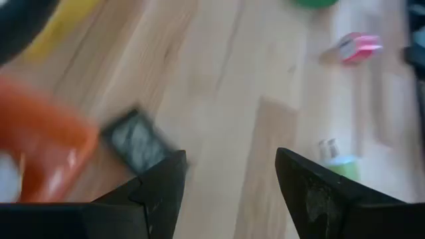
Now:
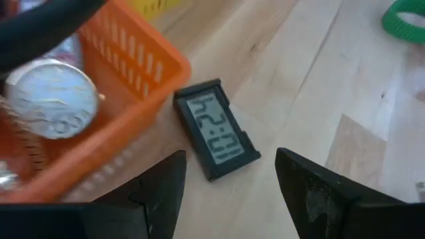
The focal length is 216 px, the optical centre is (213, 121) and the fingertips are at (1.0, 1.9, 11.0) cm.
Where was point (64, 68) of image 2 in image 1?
out of view
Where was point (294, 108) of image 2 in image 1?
[215, 104]
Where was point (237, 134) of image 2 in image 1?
[166, 148]
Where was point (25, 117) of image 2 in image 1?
out of view
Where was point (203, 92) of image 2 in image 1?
[127, 121]
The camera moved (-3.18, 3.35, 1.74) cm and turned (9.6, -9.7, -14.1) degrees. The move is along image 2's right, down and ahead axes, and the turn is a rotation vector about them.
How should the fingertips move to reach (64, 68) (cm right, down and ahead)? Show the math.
Match in image 1: out of view, so can't triangulate
Depth by eye ≈ 11.0 cm
Right of the camera = (x − centre x) × depth / focal length = (64 − 213) × 11.0 / 216 = -7.6 cm
Down from the camera = (y − centre y) × depth / focal length = (68 − 121) × 11.0 / 216 = -2.7 cm
From the fingertips = (right, down, depth) − fingertips = (-7.6, -2.7, 11.0) − (1.0, 1.9, 11.0) = (-8.6, -4.6, 0.0) cm
Would closing now pinch that exact spot? no
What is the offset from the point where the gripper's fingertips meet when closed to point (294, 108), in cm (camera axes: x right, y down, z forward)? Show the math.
Match in image 1: (215, 104)
Lens distortion: small
Corrected for the turn = (215, 104) rotated by (-9.6, 9.7, 14.1) degrees = (251, 146)
Shift in x = 251 − 294 = -43 px
Pixels from centre = 251 − 213 = 38 px
Depth = (focal length × move right − pixels from centre × move ahead) / shift = (216 × (-3.18) − 38 × 1.74) / (-43) = (-686.88 − 66.12) / (-43) = -753 / (-43) = 17.5 cm
Right of the camera = (x − centre x) × depth / focal length = (294 − 213) × 17.5 / 216 = 6.6 cm
Down from the camera = (y − centre y) × depth / focal length = (108 − 121) × 17.5 / 216 = -1.1 cm
From the fingertips = (right, down, depth) − fingertips = (6.6, -1.1, 17.5) − (1.0, 1.9, 11.0) = (5.6, -3.0, 6.5) cm
Would closing now pinch that exact spot? no
